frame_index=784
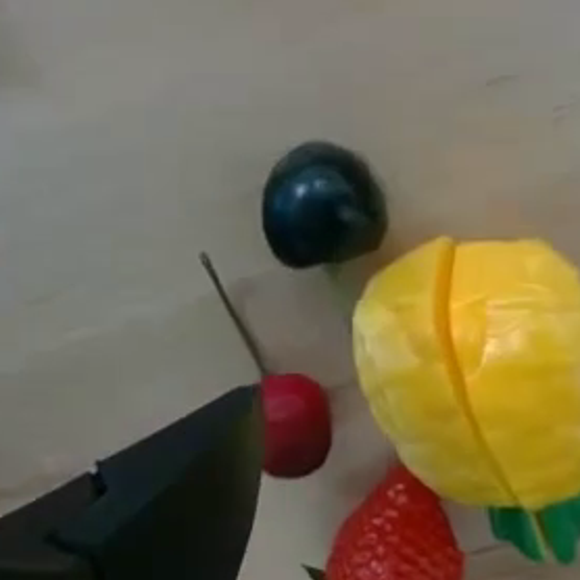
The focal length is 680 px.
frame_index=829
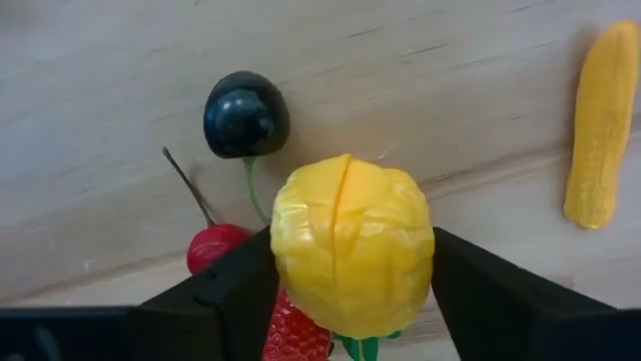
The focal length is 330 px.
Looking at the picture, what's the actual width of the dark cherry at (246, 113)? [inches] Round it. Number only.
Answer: 1
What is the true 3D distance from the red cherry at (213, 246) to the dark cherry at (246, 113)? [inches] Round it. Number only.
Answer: 2
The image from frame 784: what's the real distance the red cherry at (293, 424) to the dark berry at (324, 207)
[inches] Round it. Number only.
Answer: 2
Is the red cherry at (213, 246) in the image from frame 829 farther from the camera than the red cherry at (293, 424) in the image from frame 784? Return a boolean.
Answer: false
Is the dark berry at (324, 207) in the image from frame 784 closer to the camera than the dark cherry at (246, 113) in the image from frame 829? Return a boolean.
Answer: false
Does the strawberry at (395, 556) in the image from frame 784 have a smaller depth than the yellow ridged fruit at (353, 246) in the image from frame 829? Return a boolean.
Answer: false
